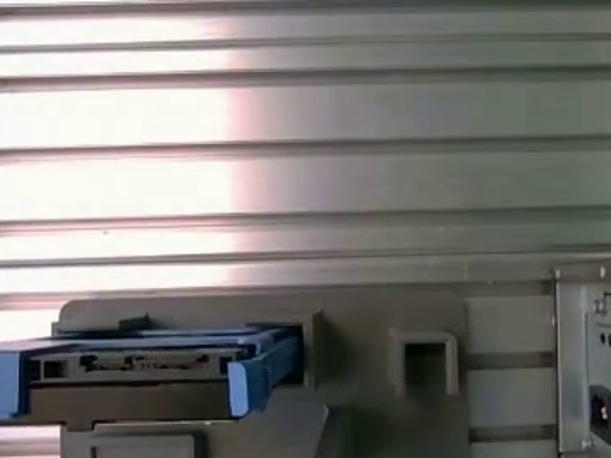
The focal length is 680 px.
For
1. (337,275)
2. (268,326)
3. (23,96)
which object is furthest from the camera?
(23,96)

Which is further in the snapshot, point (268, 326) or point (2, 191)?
point (2, 191)

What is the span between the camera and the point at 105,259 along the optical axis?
0.39 m

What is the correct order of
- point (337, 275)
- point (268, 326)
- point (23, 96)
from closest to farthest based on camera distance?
point (268, 326) → point (337, 275) → point (23, 96)

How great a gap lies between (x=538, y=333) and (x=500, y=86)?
13.8cm

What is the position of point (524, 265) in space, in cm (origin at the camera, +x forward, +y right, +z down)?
(36.2, 12.0, 2.0)

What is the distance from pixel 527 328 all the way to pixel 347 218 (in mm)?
116

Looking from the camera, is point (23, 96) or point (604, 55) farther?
point (23, 96)

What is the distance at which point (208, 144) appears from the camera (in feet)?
1.26

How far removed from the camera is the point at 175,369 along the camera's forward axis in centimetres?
22.1

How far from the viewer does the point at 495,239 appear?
14.35 inches

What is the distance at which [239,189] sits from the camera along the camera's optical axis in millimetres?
381

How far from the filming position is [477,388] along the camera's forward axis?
358 millimetres

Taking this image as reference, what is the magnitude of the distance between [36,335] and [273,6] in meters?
0.22

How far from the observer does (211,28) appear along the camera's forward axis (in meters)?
0.39

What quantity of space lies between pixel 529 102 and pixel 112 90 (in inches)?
9.08

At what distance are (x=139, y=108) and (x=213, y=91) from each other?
4.2cm

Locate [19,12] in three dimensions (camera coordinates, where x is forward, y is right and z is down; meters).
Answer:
(0.402, -0.157, -0.119)

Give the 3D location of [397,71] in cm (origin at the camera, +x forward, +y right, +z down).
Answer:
(37.7, 5.1, -8.7)

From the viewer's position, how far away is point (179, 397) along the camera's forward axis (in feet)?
0.72

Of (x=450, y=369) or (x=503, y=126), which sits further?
(x=503, y=126)

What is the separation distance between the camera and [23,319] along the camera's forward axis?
0.39m

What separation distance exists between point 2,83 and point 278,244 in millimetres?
179
